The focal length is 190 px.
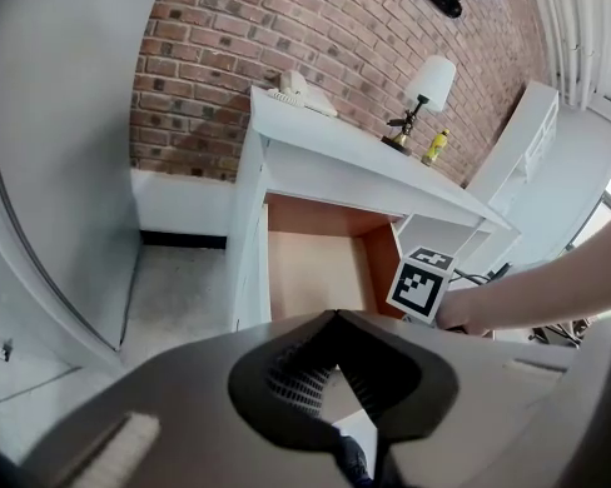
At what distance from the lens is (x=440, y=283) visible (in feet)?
0.584

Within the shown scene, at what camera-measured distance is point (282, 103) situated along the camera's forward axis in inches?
11.93

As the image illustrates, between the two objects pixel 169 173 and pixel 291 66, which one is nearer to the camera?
pixel 291 66

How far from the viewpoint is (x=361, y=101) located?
2.081ft

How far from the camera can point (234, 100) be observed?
53.3 cm

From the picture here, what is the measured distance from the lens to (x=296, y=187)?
247 mm

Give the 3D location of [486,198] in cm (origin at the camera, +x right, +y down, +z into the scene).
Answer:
(149.5, -35.1, 111.2)

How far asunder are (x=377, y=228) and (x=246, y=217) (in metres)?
0.293

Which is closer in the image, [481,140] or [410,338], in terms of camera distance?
[410,338]

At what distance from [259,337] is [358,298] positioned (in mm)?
360

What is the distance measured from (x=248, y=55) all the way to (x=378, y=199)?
0.625m

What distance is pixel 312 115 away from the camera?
0.337m

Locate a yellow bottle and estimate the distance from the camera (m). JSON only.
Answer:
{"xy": [438, 144], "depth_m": 0.695}

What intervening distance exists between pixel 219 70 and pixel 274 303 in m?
0.693

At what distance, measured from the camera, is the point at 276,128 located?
135 mm

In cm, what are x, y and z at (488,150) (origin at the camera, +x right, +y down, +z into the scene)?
(162.7, -81.7, 108.6)

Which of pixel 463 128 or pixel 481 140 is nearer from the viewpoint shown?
pixel 463 128

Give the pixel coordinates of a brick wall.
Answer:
(292, 16)

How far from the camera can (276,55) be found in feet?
1.480

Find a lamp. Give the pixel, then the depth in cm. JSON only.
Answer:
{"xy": [432, 86], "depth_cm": 40.5}
